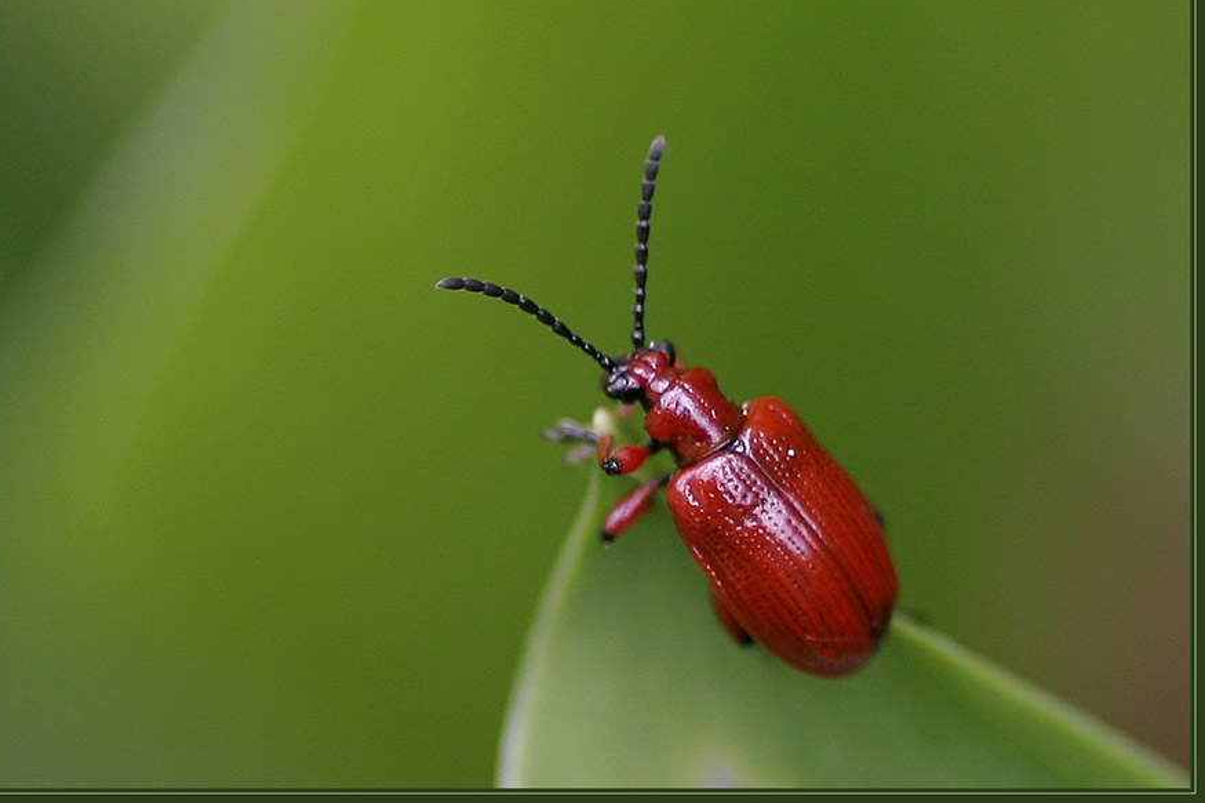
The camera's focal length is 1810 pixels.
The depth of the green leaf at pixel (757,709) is 36 mm.
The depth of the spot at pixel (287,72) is 40 mm.
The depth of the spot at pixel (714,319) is 45 mm.
